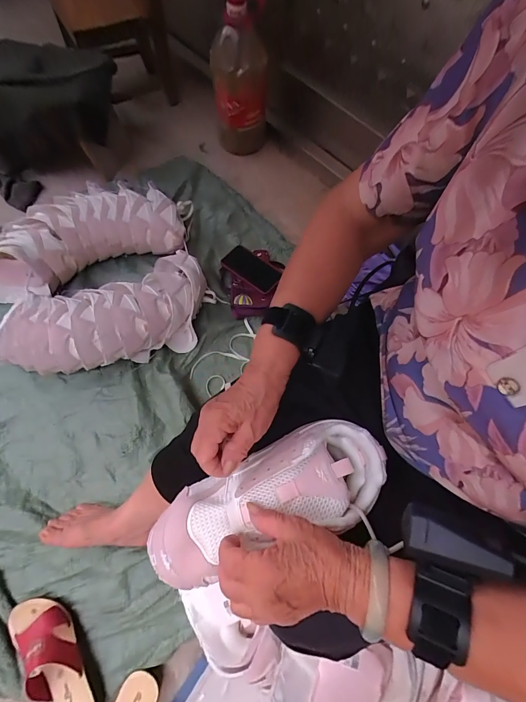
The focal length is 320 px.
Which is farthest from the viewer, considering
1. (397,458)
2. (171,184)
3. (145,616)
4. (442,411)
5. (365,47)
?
(171,184)

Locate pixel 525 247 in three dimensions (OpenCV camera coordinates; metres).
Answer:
(0.164, -0.065, 0.204)

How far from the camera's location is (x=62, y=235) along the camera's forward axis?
2.512 ft

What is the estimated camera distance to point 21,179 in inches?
38.24

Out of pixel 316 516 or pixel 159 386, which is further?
pixel 159 386

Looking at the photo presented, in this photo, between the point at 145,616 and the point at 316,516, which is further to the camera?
the point at 145,616

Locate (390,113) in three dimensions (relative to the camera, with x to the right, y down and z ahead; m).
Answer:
(0.330, -0.614, 0.838)

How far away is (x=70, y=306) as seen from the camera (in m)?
0.686

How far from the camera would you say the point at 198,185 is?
985mm

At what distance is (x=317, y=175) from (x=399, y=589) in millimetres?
1158

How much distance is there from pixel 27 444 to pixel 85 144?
79.3 centimetres

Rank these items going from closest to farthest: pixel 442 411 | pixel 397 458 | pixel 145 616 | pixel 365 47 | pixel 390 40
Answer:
pixel 442 411
pixel 397 458
pixel 145 616
pixel 390 40
pixel 365 47

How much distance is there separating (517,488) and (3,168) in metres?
1.335

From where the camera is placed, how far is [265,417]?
311mm

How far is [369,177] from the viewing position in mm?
287

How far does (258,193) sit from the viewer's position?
1224mm

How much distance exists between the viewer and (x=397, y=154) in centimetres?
25.9

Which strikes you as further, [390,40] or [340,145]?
[340,145]

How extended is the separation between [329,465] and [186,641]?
0.509 metres

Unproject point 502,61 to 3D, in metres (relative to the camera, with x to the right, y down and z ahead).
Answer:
(0.137, -0.166, 0.186)

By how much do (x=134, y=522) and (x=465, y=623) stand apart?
0.532 meters

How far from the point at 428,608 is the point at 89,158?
1191 mm

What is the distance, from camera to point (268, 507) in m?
0.325
